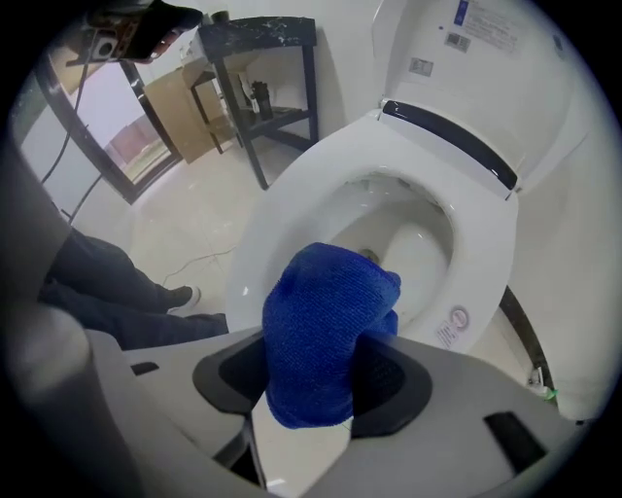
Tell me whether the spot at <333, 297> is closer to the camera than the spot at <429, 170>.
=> yes
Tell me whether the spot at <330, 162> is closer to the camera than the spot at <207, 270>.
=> yes
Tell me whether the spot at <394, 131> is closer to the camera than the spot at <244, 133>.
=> yes
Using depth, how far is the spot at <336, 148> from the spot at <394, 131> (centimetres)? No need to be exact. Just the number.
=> 14
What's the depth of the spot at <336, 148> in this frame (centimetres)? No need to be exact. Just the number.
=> 25
